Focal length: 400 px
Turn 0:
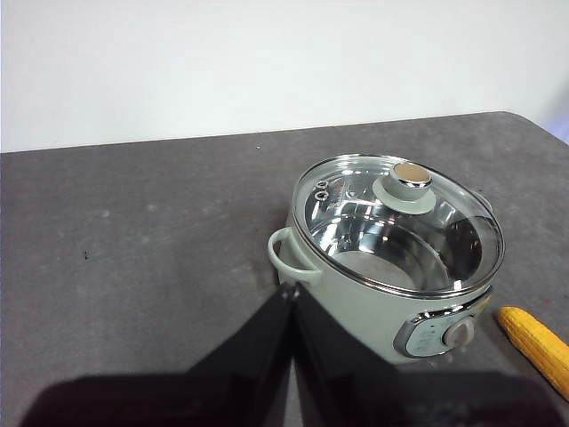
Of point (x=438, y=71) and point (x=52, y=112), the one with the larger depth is point (x=438, y=71).
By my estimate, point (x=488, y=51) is 37 in from the camera.
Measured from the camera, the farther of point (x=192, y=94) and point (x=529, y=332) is point (x=192, y=94).
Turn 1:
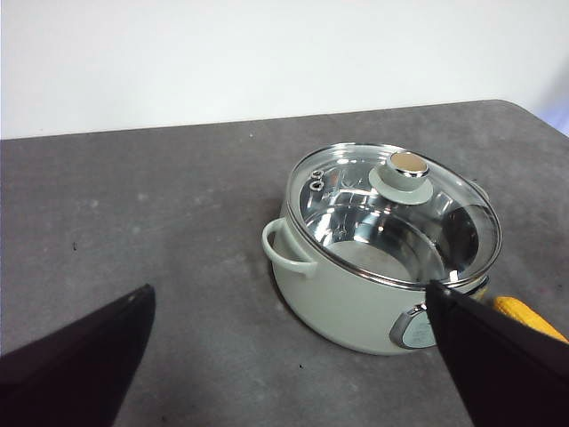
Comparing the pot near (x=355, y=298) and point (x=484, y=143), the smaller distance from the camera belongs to the pot near (x=355, y=298).
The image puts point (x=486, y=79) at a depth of 40 in.
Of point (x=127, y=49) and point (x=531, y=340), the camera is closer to point (x=531, y=340).
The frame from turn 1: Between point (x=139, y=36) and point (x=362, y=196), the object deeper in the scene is point (x=139, y=36).
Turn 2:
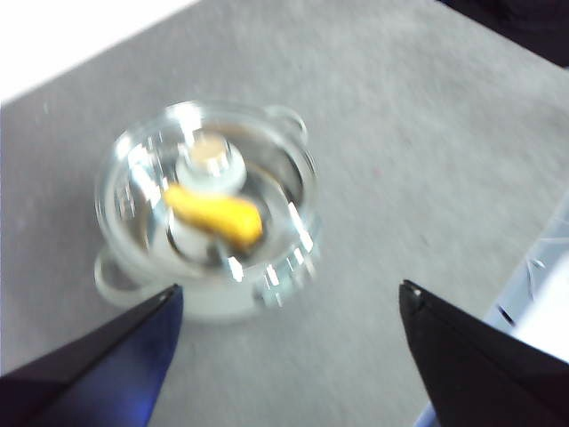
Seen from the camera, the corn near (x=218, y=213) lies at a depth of 19 in.
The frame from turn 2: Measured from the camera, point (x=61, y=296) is 20 in away.
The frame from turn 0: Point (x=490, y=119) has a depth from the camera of 40 in.
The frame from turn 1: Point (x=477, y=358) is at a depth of 3 in.
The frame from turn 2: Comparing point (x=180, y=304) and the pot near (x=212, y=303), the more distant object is the pot near (x=212, y=303).
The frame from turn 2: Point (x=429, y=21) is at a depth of 33 in.
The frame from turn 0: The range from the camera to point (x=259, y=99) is 32 in.
